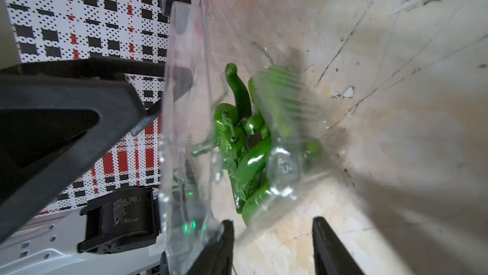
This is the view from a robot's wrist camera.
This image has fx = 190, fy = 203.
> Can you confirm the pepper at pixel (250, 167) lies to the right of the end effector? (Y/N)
N
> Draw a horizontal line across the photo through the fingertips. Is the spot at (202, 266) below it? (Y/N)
Y
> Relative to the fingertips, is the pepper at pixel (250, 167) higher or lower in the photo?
higher
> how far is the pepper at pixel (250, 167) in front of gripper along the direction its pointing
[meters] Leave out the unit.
0.031
